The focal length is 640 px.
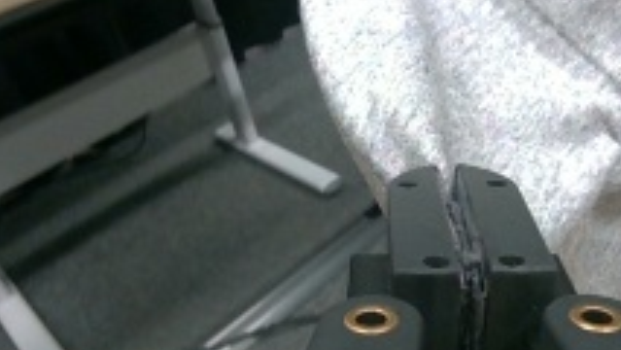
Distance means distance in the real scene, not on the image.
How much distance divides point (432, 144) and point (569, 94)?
44 millimetres

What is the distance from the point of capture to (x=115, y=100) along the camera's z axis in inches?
64.17

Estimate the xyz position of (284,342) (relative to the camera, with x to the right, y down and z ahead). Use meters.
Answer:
(-0.052, 0.348, 1.309)

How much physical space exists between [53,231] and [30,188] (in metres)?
0.263

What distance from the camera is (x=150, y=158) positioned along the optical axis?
1.993m

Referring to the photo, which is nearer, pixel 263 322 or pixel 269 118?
pixel 263 322

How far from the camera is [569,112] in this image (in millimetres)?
162

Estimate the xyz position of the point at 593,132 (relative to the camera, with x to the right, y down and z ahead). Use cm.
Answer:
(7.5, -1.2, 16.1)

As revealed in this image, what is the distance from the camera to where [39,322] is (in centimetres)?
147.1

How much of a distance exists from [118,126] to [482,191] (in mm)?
1631

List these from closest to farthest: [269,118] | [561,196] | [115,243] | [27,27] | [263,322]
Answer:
[561,196], [27,27], [263,322], [115,243], [269,118]

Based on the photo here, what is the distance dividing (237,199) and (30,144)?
1.634 ft

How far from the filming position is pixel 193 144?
2.017 meters

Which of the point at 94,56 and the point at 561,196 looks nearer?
the point at 561,196

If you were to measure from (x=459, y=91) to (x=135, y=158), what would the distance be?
1.928 metres

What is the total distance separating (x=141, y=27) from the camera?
209.1 centimetres

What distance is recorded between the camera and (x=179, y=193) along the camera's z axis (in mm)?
1815

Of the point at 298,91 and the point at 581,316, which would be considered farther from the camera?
the point at 298,91

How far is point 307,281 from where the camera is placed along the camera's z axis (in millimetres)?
1438

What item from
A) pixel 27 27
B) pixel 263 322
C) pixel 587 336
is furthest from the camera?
pixel 263 322

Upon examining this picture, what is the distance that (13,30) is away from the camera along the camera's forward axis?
88.6cm

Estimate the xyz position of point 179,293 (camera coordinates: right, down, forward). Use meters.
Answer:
(-0.298, 0.275, 1.500)

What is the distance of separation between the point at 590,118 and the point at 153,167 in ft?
6.119
